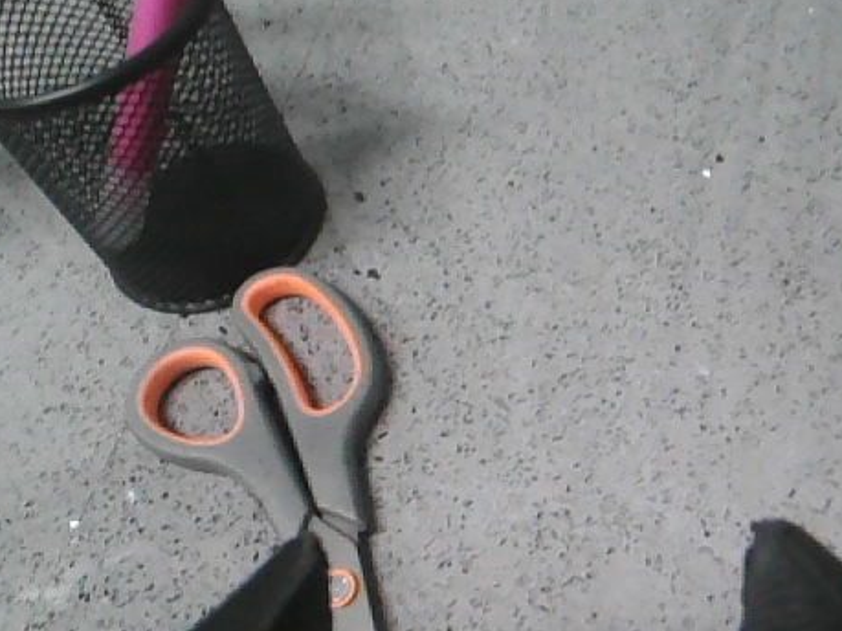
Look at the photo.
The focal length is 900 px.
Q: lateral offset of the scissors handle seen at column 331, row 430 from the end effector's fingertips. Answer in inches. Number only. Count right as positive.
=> -2.5
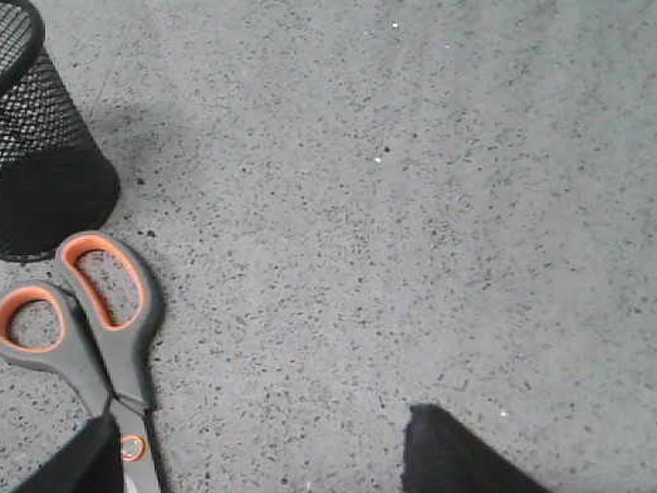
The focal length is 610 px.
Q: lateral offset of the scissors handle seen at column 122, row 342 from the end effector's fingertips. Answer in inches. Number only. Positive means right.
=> -2.5
